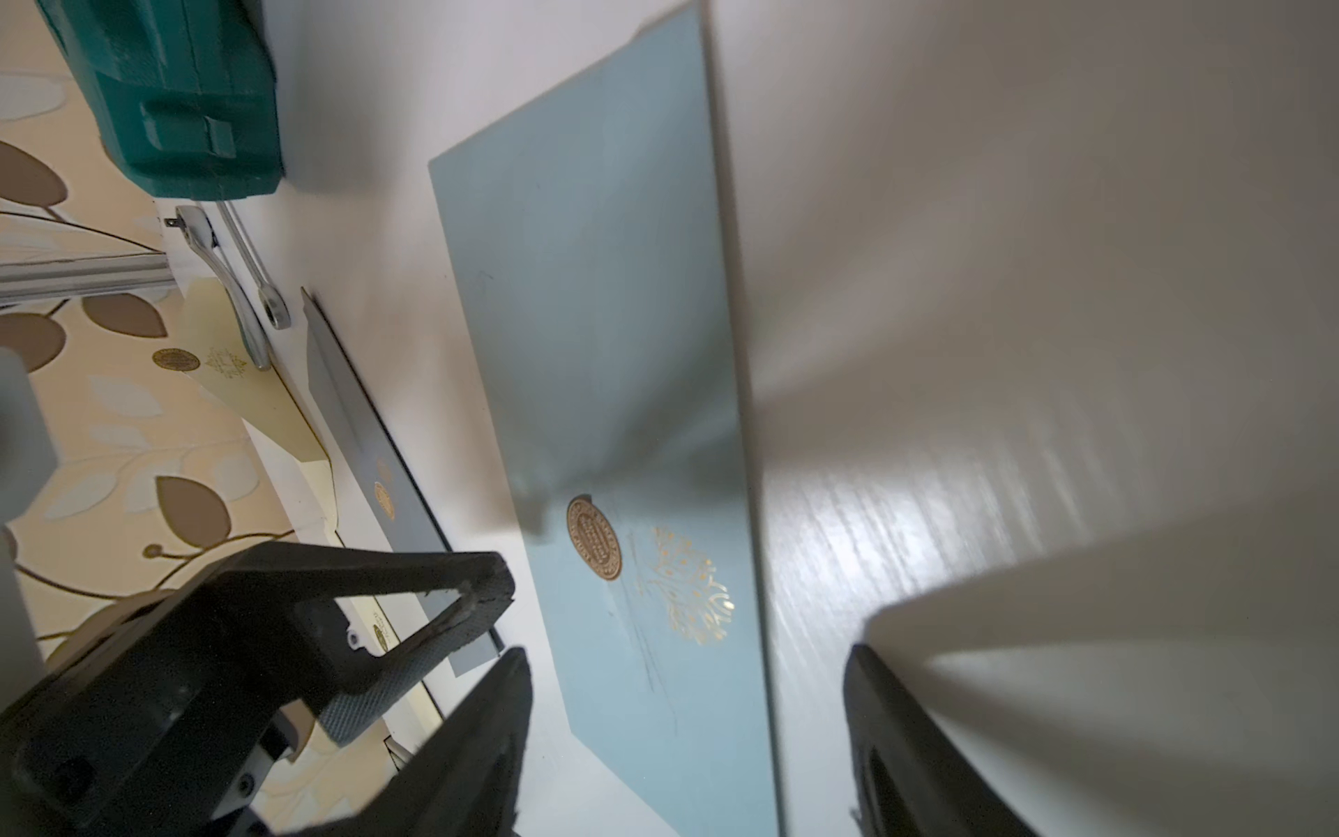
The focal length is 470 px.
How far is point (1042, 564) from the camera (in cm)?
7.3
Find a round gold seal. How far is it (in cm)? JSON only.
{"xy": [593, 536], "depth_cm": 15.3}
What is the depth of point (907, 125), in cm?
6.5
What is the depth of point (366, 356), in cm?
24.2
